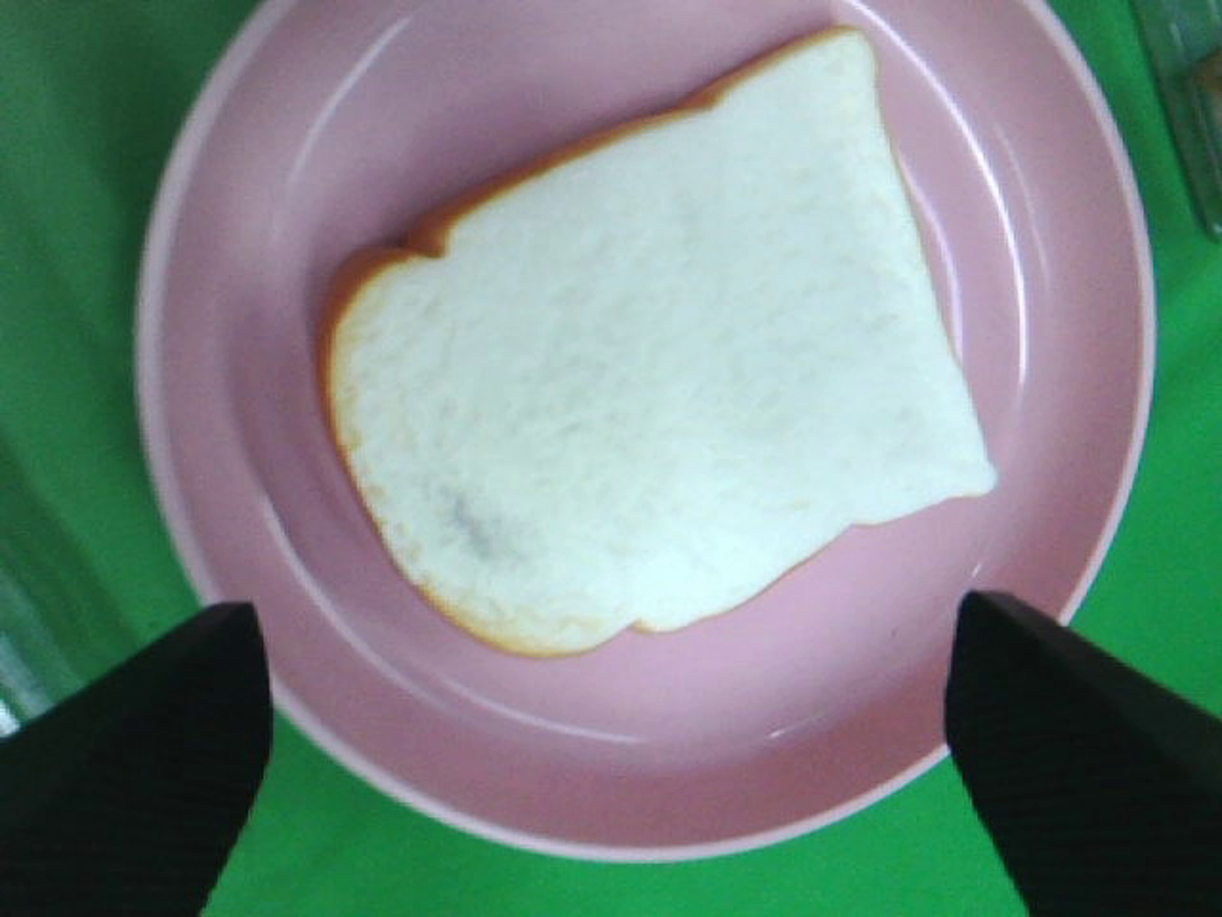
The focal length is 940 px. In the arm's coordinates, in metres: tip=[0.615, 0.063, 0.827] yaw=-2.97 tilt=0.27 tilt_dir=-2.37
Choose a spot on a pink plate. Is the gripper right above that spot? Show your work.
Pink plate: pixel (749, 726)
Going straight down, the gripper lands at: (520, 502)
Offset right in the picture ≈ 0.057 m
Offset up in the picture ≈ -0.062 m
Picture right, in the arm's axes = (cos(yaw), sin(yaw)) = (cos(-2.97), sin(-2.97)) = (-0.985, -0.171)
Picture up, in the arm's axes = (-sin(yaw), cos(yaw)) = (0.171, -0.985)
Move = offset right × picture right + offset up × picture up = 0.057 × (-0.985, -0.171) + (-0.062) × (0.171, -0.985) = (-0.067, 0.051) m
New position = tip + move = (0.615, 0.063) + (-0.067, 0.051) = (0.548, 0.114) m
Length of the move = √((-0.067)² + 0.051²) = 0.084 m
Lined up (within 0.02 m)? 0.084 ≥ 0.02, so no
